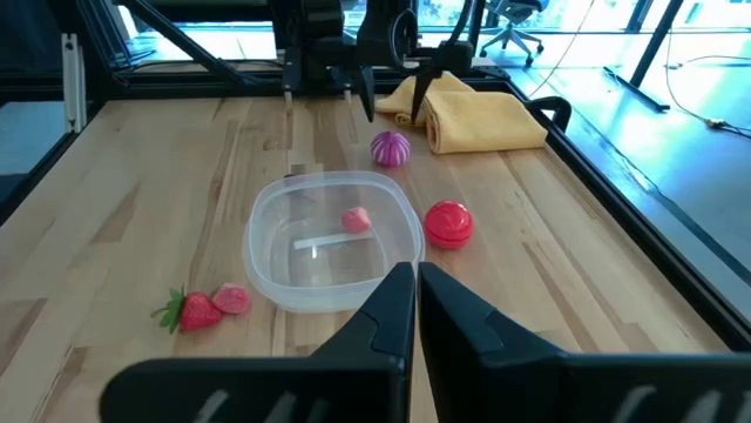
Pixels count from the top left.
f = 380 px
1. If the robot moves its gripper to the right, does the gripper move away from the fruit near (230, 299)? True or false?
true
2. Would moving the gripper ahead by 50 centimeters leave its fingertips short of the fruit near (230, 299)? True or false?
false
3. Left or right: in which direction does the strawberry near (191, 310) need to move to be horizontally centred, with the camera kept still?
right
